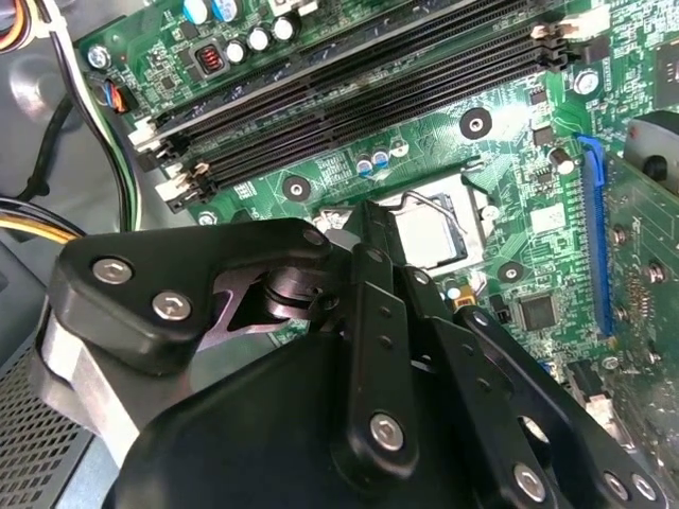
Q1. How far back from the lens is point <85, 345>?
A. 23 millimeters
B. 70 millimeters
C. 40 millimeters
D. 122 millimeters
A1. B.

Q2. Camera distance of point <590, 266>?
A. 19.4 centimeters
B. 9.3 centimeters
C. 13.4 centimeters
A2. A.

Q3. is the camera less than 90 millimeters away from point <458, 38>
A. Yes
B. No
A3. B.

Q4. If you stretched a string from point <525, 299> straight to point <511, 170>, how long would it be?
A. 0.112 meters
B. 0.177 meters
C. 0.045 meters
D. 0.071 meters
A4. D.

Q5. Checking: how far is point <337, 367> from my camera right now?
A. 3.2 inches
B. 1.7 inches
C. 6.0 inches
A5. A.

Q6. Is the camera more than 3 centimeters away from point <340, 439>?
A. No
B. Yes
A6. B.

